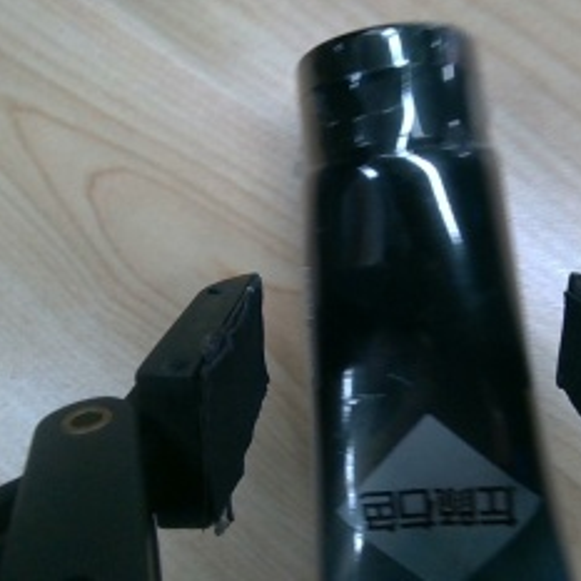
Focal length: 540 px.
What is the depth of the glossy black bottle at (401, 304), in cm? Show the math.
Physical span ≈ 3.9 cm
Edges: (313, 309), (514, 299)
Span in pixels = √((514 − 313)² + (309 − 299)²) = 201 px
Depth = focal length × physical span / span in pixels = 540 × 3.9 / 201 = 10.5 cm
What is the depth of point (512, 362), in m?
0.10
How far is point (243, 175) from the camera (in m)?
0.14
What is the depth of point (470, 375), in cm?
9.8
